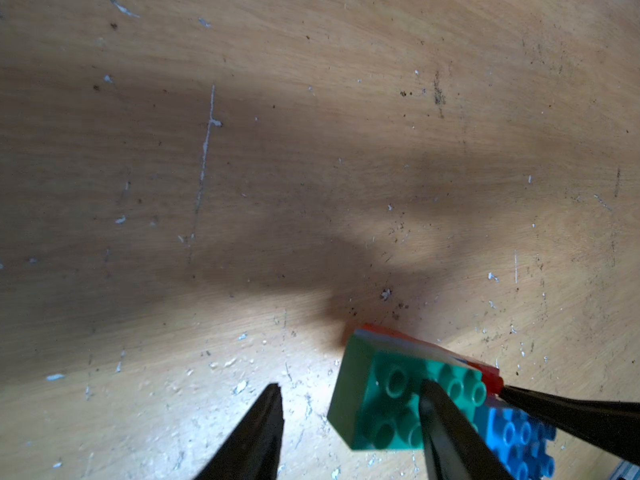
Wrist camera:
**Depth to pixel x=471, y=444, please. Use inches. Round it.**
Looks like 2 in.

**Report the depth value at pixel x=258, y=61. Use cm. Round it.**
It's 15 cm away.

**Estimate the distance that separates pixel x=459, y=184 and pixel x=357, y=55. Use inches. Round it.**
It's about 5 in.

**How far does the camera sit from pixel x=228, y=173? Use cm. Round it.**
Roughly 15 cm from the viewpoint.

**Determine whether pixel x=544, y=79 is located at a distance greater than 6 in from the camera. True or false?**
true

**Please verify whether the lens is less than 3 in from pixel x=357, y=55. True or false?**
false

